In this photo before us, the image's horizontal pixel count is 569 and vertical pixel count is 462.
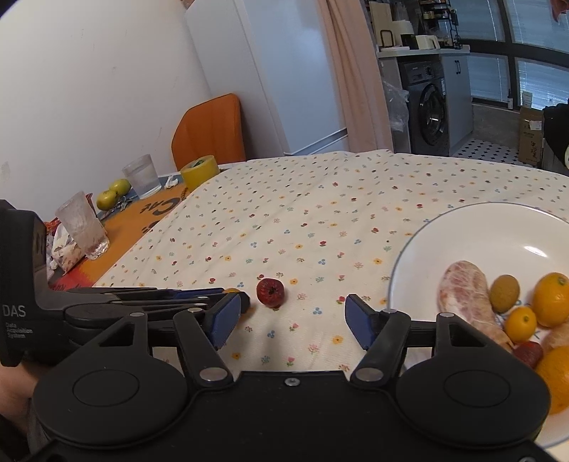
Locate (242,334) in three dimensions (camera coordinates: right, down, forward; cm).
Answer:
(-4.2, 8.3, 21.0)

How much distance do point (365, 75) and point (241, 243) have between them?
3.454 ft

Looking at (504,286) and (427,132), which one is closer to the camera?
(504,286)

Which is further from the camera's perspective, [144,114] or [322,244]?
[144,114]

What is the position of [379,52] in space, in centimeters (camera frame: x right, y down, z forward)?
(46.9, -98.3, 112.8)

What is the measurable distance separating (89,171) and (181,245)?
103.8 centimetres

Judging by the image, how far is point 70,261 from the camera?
1.386 ft

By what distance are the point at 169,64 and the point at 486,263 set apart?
1.436 metres

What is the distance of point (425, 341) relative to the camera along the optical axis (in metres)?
0.082

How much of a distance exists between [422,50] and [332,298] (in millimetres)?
1714

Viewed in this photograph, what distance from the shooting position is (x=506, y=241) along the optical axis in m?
0.177

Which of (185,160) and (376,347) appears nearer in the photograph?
(376,347)

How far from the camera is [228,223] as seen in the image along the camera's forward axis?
1.197 feet

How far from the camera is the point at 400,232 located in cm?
25.5

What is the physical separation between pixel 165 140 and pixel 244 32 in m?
0.675

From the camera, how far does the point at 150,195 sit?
2.027ft

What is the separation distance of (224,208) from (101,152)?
102.4 cm

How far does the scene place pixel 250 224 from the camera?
348 millimetres

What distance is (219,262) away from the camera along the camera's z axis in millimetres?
295

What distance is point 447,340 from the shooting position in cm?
6.6

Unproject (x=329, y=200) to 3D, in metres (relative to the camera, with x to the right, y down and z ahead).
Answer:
(0.048, -0.046, 0.345)

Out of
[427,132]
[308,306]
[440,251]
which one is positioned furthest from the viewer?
[427,132]

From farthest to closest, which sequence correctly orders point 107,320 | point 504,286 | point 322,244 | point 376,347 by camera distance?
point 322,244, point 504,286, point 107,320, point 376,347
